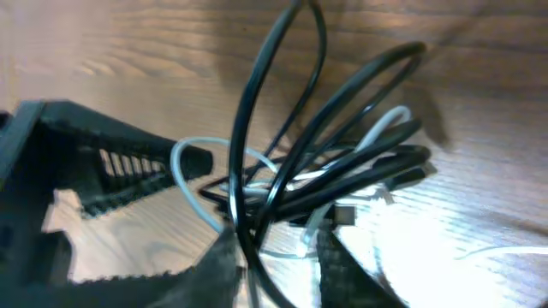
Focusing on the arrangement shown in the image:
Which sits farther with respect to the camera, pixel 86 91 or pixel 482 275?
pixel 86 91

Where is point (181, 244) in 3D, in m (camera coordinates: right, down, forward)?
(-0.096, 0.098, 0.298)

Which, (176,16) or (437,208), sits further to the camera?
(176,16)

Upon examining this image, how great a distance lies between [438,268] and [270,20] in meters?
0.19

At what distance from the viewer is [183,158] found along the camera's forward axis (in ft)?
0.47

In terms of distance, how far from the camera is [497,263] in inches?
5.35

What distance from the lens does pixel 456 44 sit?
0.14 meters

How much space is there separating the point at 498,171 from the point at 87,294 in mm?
173

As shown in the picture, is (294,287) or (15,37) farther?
(15,37)

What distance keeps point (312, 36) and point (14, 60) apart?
2.506 feet

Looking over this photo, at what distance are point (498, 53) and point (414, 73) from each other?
36 mm

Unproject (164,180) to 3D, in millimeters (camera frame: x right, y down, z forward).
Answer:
(-59, 16, 154)

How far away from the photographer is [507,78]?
127 millimetres

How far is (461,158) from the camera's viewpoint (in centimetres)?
14.1

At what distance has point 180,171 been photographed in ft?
0.48

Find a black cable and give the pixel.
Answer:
(247, 101)

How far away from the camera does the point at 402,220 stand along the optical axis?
0.16 metres

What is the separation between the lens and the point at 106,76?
1.193 ft

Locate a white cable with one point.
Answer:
(177,162)
